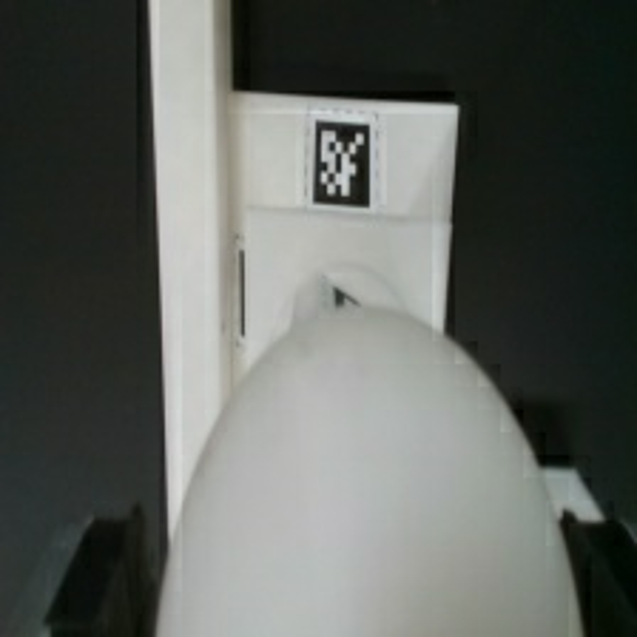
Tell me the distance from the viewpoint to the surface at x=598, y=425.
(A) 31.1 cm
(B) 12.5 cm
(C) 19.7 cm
(C)
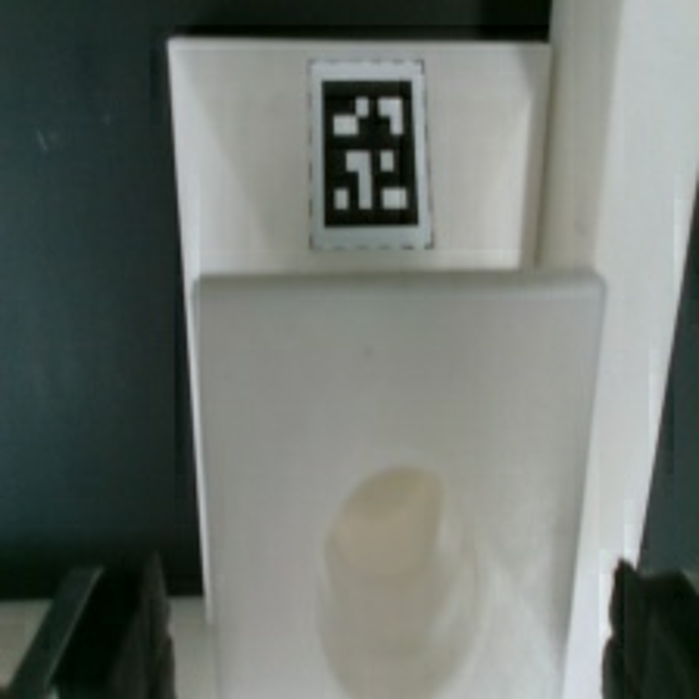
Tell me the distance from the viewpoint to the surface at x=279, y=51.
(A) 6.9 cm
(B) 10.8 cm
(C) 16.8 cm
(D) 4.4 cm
(B)
